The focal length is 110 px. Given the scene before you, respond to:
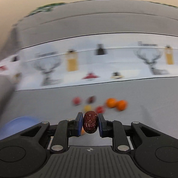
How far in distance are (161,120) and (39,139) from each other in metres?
0.36

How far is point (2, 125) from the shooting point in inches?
13.70

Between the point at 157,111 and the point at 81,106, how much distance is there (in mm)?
287

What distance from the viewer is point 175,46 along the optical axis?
53.7 centimetres

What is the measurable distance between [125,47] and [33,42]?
55.4 centimetres

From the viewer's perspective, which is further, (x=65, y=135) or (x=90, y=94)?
(x=90, y=94)

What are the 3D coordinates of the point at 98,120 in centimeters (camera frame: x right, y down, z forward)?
(1.0, 3.4, 11.7)

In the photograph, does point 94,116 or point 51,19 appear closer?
point 94,116

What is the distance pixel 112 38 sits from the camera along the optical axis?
57.5cm

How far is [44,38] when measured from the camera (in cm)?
58.9

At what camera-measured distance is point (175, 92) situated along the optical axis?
1.312ft

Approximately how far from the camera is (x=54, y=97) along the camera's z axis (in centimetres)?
48.5

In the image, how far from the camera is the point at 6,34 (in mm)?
746

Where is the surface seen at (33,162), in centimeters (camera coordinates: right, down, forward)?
(-2.8, 3.6, 4.1)

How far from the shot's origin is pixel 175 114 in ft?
0.99

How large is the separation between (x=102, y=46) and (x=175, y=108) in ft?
1.58

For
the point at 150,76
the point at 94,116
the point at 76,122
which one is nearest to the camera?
the point at 76,122
